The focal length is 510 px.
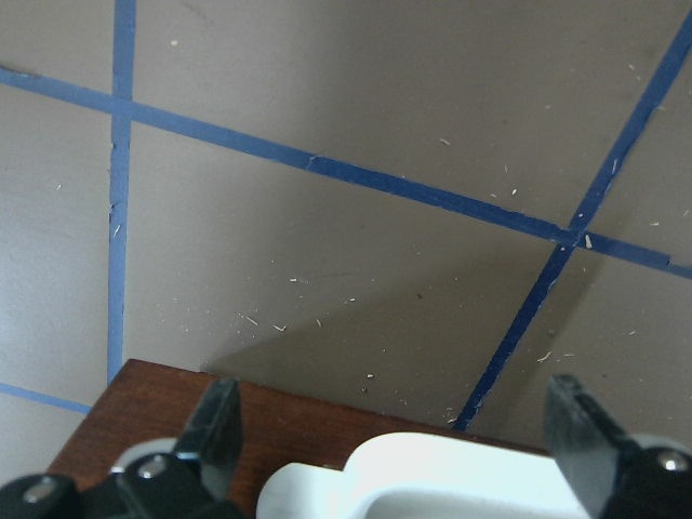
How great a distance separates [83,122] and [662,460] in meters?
0.279

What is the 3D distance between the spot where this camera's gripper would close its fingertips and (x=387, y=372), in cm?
17.0

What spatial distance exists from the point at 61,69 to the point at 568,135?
248 mm

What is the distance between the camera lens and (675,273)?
0.888 ft

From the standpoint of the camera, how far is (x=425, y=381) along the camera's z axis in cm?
32.6

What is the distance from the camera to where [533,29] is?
218 mm

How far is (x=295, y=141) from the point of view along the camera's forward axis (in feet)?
0.832

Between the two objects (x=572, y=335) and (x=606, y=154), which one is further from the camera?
(x=572, y=335)

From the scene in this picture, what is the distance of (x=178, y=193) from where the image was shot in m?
0.275

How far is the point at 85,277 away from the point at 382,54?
22.1 cm

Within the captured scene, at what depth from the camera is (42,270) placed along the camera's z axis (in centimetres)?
31.1

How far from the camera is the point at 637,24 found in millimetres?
213

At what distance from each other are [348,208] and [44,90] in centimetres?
16.4

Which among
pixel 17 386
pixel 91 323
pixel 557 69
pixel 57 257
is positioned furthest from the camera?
pixel 17 386

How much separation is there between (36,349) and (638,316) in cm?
38.6

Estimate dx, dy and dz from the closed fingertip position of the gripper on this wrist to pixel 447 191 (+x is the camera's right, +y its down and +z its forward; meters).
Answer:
(0.036, -0.073, 0.100)

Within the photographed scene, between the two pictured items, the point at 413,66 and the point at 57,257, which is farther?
the point at 57,257

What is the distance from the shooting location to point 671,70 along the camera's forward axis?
0.724 ft

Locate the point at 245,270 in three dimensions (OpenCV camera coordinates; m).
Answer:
(-0.064, 0.007, 0.296)

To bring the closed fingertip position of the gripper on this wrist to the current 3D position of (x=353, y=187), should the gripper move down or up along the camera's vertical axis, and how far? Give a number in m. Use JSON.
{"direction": "up", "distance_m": 0.076}

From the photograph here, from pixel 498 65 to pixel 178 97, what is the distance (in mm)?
153

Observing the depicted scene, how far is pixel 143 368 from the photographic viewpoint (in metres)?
0.322

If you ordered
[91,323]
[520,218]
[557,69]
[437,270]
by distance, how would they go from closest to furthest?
[557,69] < [520,218] < [437,270] < [91,323]

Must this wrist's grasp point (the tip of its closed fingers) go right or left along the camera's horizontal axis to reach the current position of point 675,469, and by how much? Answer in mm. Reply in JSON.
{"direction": "right", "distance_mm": 47}

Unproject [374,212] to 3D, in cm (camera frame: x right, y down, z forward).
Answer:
(1.1, -2.4, 26.9)

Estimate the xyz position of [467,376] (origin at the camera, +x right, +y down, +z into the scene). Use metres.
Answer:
(0.072, 0.075, 0.321)

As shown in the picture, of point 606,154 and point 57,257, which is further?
point 57,257
